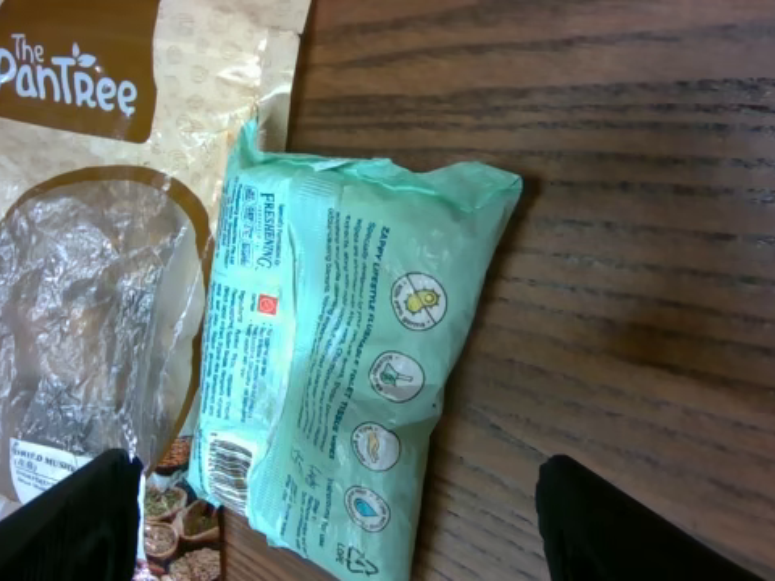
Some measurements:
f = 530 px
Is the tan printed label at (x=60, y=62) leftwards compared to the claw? Yep.
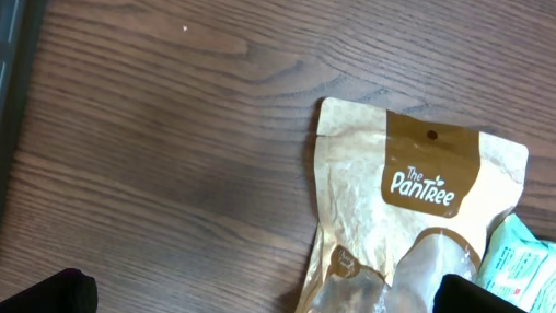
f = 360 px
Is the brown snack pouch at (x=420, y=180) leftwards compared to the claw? Nope.
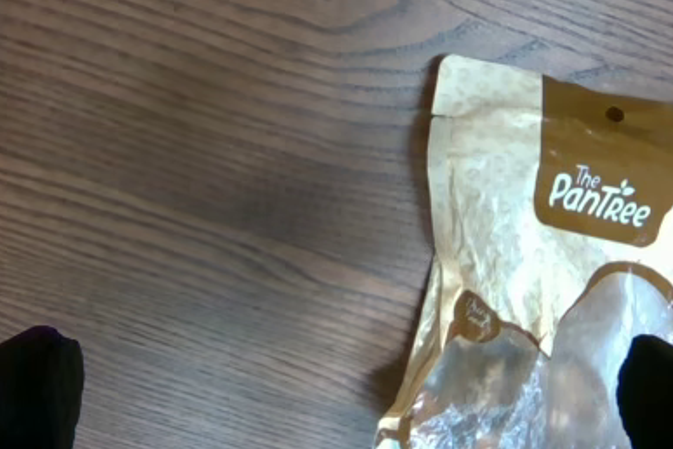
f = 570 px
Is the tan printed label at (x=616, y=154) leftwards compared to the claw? Nope.
